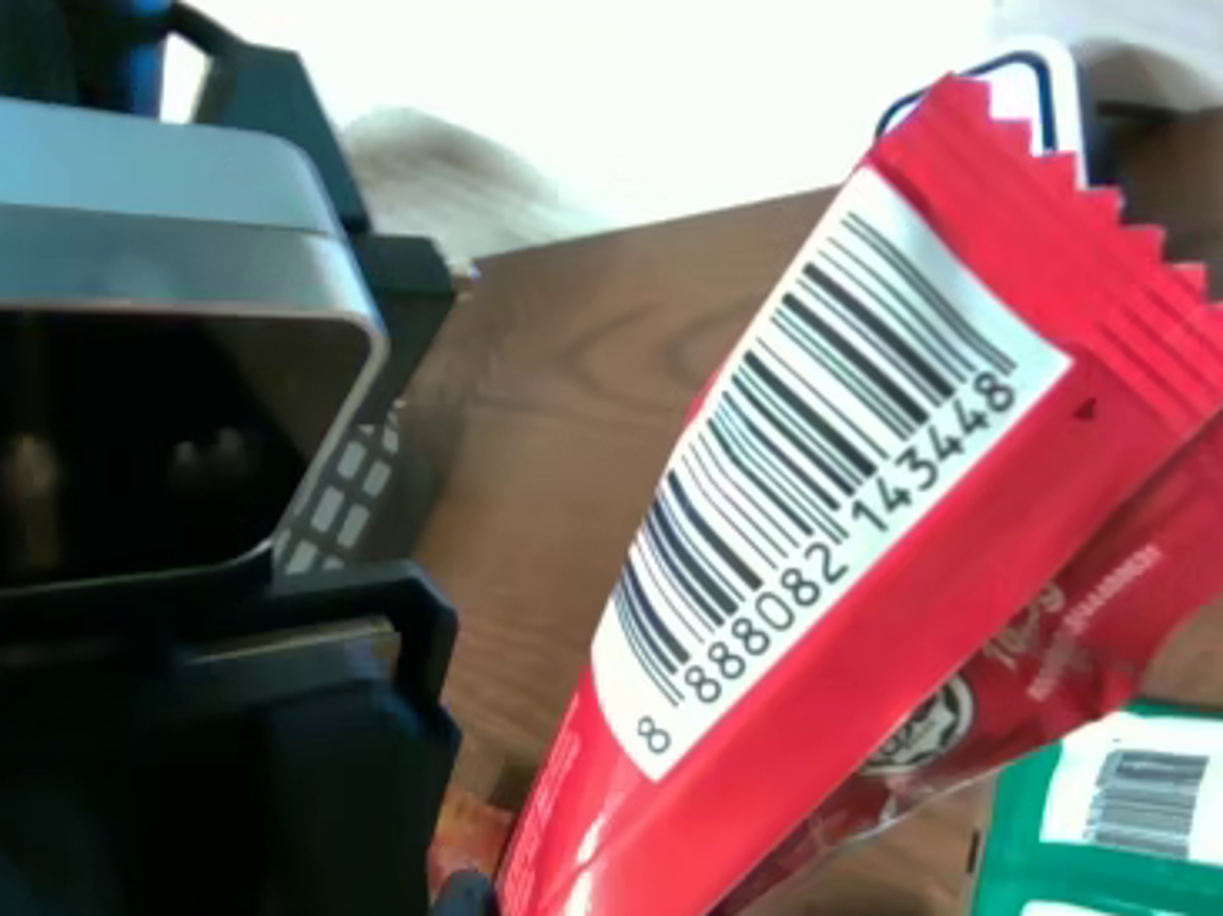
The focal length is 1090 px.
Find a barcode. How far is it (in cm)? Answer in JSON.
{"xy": [1141, 817], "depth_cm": 33.8}
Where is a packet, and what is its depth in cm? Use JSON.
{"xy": [984, 362], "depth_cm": 6.2}
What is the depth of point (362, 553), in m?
0.677
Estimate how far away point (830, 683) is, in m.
0.066
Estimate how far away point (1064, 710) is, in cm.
7.0
